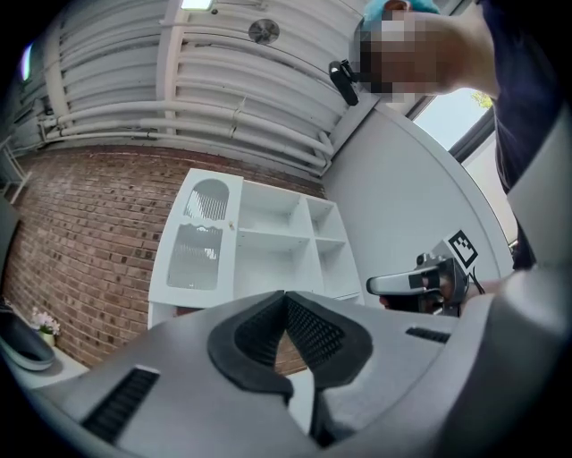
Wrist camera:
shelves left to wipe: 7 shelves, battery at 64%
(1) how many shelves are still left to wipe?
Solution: 7 shelves
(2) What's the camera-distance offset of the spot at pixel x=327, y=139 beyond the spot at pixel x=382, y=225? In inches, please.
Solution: 15.8 inches.
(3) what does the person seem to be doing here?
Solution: using hand-held grippers near a white cabinet
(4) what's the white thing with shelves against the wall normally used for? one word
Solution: storage
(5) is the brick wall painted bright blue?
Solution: no, it's reddish-brown
